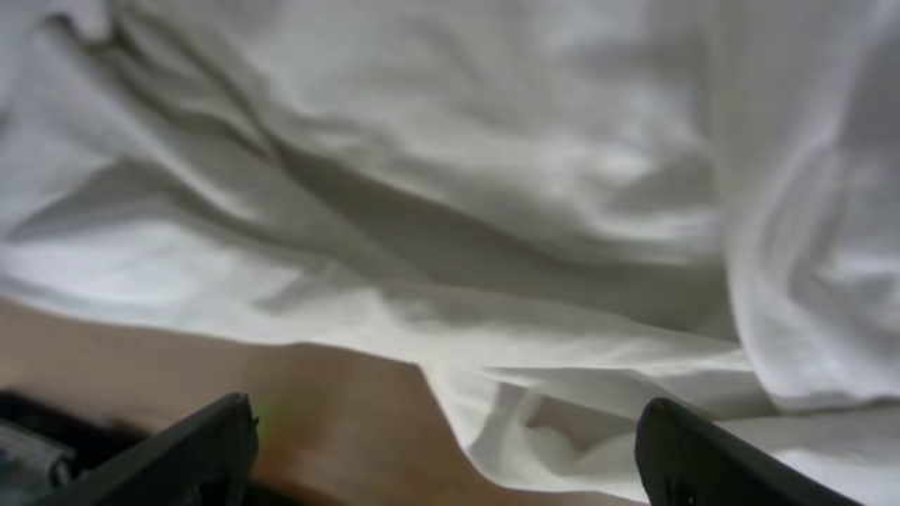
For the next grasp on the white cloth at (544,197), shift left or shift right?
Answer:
right
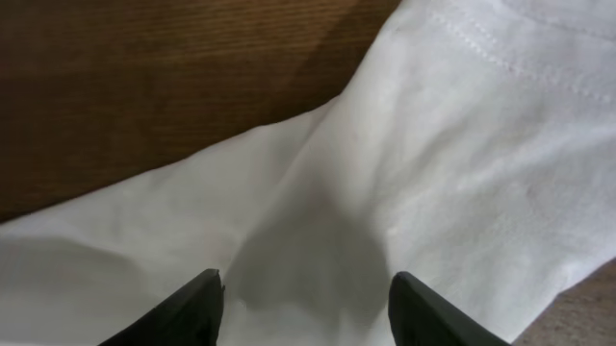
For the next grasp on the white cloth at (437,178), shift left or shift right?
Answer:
right
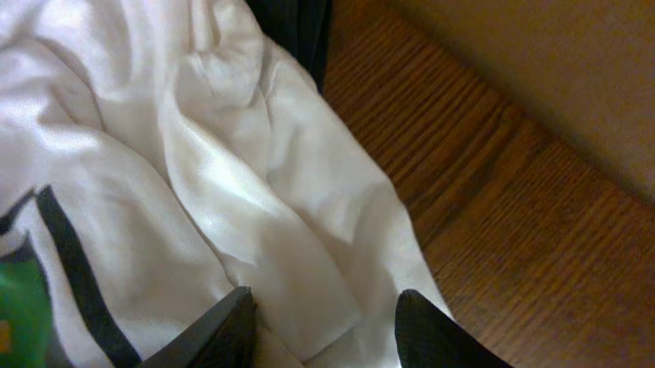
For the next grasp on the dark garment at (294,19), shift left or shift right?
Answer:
left
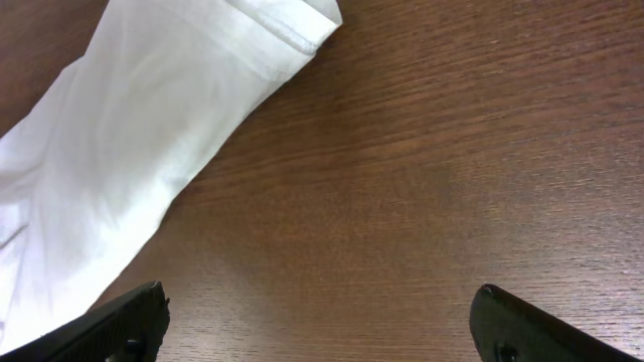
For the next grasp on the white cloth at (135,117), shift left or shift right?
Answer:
left
